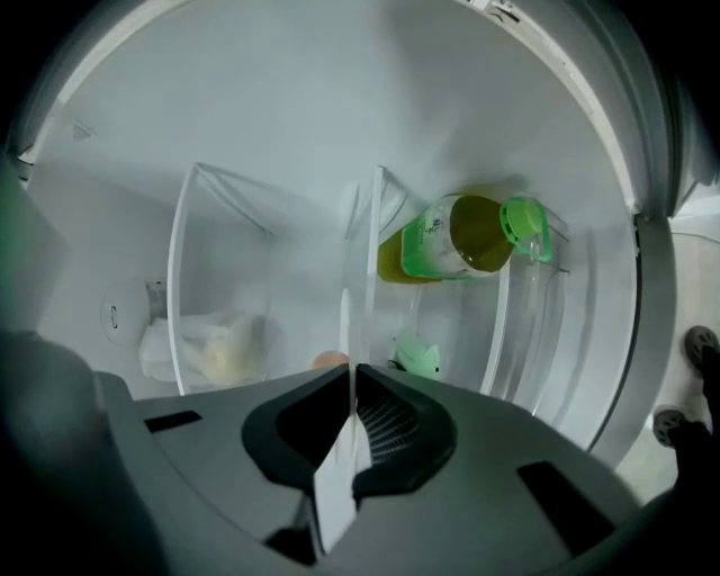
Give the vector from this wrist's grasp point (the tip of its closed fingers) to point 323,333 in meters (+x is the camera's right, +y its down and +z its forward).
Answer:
(-0.086, 0.072, 0.314)

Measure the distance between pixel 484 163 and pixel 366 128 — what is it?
10.8cm

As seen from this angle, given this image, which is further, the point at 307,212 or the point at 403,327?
the point at 403,327

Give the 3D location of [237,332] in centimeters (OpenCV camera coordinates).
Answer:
(-22.9, 9.0, 27.3)

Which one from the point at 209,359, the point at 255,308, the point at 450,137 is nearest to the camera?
the point at 450,137

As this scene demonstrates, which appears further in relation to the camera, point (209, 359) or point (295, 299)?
point (295, 299)

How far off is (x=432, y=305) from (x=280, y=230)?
1.400 feet

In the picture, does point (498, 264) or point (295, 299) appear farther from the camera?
point (295, 299)

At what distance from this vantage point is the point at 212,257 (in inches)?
14.22

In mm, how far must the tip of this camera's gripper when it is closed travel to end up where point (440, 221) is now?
157

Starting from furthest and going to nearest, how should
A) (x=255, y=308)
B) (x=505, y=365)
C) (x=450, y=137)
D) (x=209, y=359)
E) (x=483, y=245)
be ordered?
(x=255, y=308) > (x=209, y=359) > (x=505, y=365) > (x=483, y=245) > (x=450, y=137)

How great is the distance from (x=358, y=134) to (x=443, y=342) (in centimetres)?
50.1

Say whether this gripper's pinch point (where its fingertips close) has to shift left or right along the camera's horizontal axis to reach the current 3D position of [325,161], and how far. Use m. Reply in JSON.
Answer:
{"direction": "left", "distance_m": 0.026}

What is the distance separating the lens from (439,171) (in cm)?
14.0

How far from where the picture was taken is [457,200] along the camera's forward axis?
152mm

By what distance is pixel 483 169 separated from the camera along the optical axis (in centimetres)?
12.0

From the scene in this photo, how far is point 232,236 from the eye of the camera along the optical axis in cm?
37.2

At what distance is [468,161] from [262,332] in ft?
1.636

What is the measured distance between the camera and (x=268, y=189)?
0.192 m

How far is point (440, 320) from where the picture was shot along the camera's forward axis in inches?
17.25

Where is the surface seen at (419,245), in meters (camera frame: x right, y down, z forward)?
(0.072, -0.047, 0.197)

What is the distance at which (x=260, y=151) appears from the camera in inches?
4.79

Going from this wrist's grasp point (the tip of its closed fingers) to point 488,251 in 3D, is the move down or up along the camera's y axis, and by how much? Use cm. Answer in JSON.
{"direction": "up", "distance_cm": 8.5}

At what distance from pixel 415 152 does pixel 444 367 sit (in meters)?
0.528

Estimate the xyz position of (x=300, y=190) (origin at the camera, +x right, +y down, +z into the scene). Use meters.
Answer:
(-0.077, -0.123, 0.198)

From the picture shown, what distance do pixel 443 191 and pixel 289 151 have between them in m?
0.169

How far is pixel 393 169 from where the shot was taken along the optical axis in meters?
0.149
